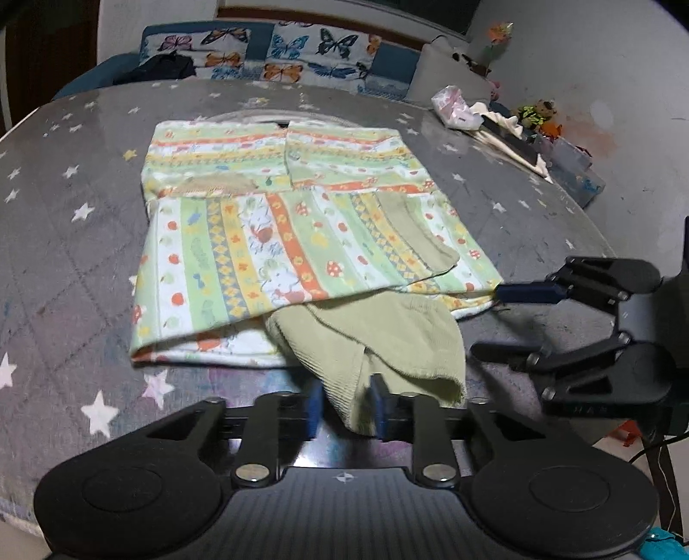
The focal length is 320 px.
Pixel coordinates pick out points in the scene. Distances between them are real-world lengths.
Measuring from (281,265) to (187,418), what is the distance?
0.438ft

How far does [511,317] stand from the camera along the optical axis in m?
0.257

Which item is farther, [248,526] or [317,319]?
[317,319]

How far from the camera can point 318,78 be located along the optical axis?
1451 mm

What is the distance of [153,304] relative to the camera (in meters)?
0.159

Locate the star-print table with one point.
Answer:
(64,224)

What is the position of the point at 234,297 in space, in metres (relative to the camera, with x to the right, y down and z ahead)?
(-0.065, -0.003, 0.178)

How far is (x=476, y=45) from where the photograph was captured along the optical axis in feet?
6.358

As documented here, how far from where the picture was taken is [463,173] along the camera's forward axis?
42.5cm

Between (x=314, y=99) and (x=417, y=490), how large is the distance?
1.898 ft

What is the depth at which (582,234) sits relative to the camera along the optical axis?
1.497 ft

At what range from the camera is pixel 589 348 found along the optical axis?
0.146 m

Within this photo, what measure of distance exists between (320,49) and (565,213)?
1610mm

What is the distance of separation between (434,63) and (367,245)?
2012 millimetres

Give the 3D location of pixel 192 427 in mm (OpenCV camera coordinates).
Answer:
(-44, 36, 79)

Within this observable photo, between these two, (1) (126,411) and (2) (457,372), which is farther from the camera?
(2) (457,372)

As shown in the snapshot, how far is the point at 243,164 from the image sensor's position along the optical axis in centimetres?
30.1

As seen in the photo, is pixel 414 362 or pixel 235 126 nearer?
pixel 414 362
